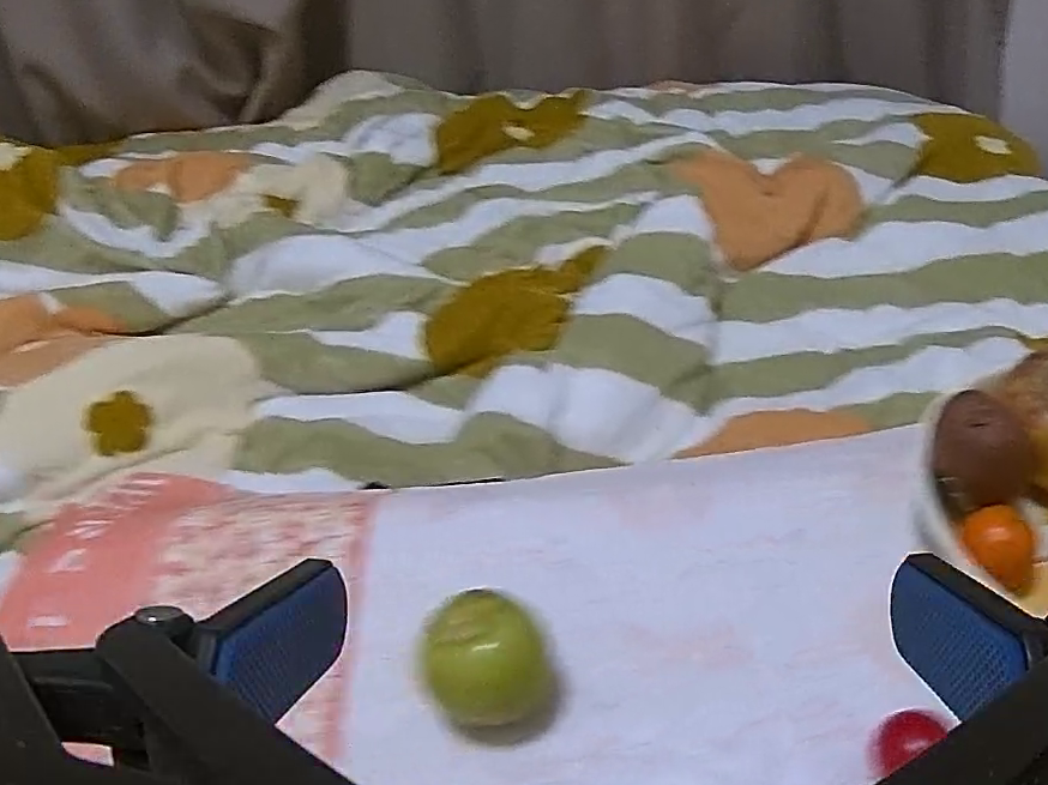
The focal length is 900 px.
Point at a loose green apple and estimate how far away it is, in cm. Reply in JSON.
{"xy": [487, 658], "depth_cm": 30.9}
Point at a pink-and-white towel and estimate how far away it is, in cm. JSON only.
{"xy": [694, 550], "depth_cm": 40.0}
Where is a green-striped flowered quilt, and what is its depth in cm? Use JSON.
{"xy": [407, 275], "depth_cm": 90.0}
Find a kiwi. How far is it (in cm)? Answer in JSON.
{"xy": [982, 448], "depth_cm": 36.1}
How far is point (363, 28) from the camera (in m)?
1.334
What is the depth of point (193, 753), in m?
0.070
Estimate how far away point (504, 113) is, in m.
1.257
